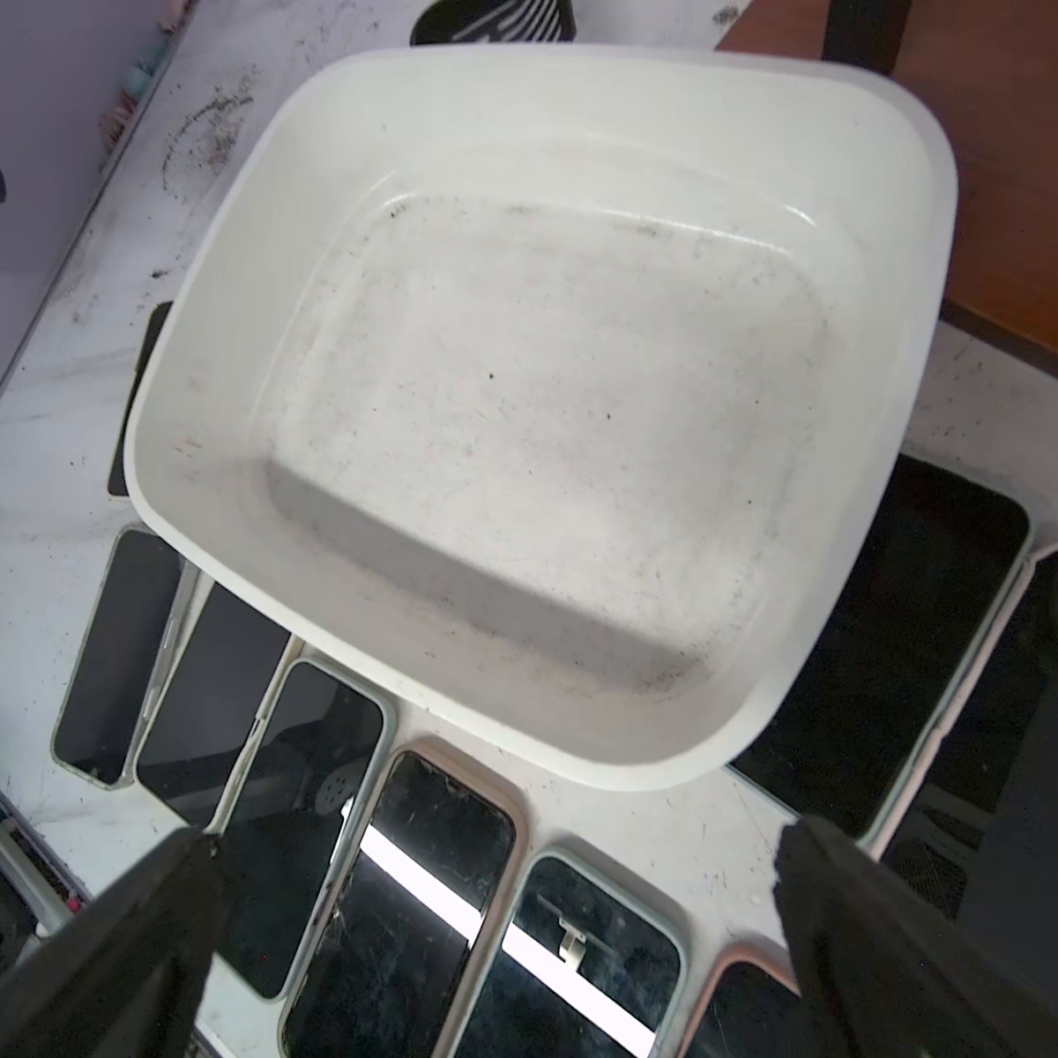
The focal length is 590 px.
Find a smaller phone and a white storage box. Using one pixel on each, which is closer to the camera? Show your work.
Smaller phone: at (382, 979), depth ~ 28.1 cm
White storage box: at (540, 358), depth ~ 33.7 cm
Comparison: 28.1 < 33.7
Answer: smaller phone
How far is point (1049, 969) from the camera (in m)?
0.207
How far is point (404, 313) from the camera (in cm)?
38.1
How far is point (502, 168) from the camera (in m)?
0.361
